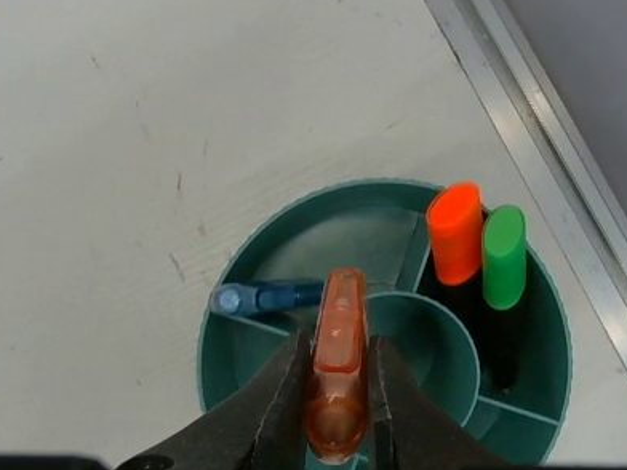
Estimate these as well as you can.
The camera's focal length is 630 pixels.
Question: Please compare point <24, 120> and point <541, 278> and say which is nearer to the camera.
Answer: Point <541, 278>

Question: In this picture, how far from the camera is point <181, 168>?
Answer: 34.6 cm

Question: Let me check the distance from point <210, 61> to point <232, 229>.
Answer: 9.1 cm

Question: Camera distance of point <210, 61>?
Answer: 34.9 cm

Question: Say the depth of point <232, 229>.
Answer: 34.3 cm

